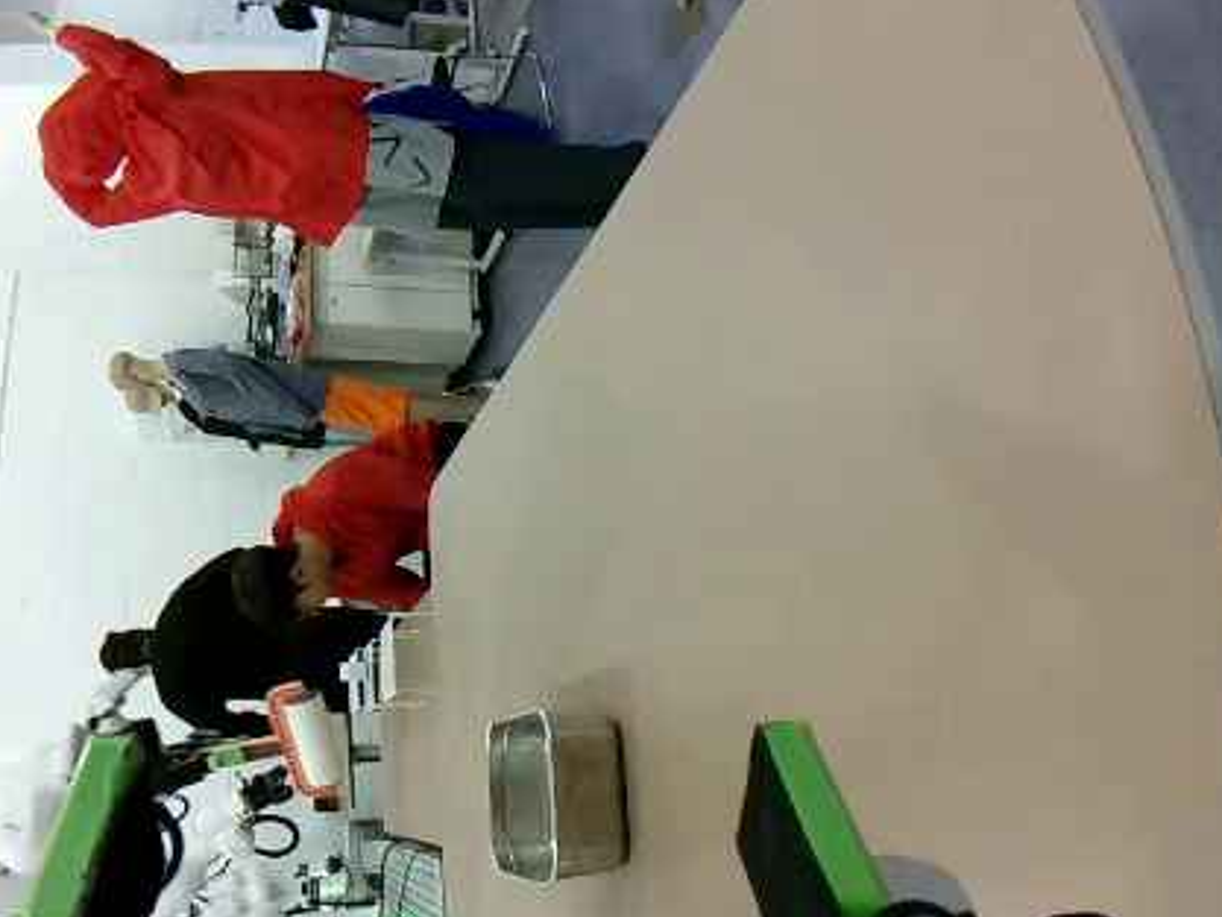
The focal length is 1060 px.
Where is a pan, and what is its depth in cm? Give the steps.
Position in the image: (555, 792)
Edge pixels: (552, 709), (562, 881)
Size in the image = sqrt((562 - 552)^2 + (881 - 709)^2) = 172 px
Real size: about 12.0 cm
Depth = focal length * real size / size in the image = 1060 * 12.0 / 172 = 74.0 cm
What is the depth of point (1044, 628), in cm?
33.2
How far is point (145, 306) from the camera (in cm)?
532.8
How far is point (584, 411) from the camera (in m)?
0.82
